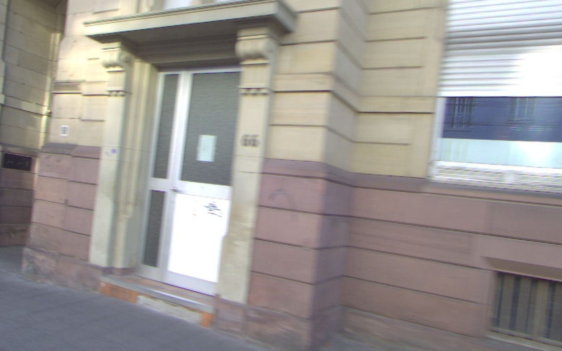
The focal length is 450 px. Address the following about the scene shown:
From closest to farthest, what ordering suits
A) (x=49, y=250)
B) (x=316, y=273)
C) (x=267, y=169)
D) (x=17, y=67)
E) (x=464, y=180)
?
1. (x=316, y=273)
2. (x=267, y=169)
3. (x=464, y=180)
4. (x=49, y=250)
5. (x=17, y=67)

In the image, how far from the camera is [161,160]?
572 centimetres

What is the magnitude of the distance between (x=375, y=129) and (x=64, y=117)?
4177 millimetres

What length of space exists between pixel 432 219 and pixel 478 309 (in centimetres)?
92

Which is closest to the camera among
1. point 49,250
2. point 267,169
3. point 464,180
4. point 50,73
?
point 267,169

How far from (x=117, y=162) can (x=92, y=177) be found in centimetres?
52

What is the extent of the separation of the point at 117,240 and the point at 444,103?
4104 millimetres

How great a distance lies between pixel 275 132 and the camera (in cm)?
459

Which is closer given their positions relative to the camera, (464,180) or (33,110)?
(464,180)

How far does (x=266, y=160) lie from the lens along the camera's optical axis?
15.0 ft

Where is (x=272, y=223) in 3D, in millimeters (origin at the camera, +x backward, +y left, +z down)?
(-4437, 93, 465)

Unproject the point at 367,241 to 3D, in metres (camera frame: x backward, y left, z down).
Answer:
(-4.91, -0.93, 0.70)

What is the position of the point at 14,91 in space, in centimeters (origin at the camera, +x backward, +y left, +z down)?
(-808, 502, -152)

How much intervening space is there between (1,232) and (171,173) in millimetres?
4674

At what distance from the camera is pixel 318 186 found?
4.24 metres

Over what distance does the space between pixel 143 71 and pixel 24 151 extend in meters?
4.27

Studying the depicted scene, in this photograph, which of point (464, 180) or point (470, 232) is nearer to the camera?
point (470, 232)

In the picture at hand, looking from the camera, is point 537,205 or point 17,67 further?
point 17,67

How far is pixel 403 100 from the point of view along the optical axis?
497 cm

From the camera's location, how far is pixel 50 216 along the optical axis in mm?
5926

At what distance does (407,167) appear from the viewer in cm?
489

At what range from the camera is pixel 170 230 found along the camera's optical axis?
5424 mm

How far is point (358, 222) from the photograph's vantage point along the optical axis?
4993 mm
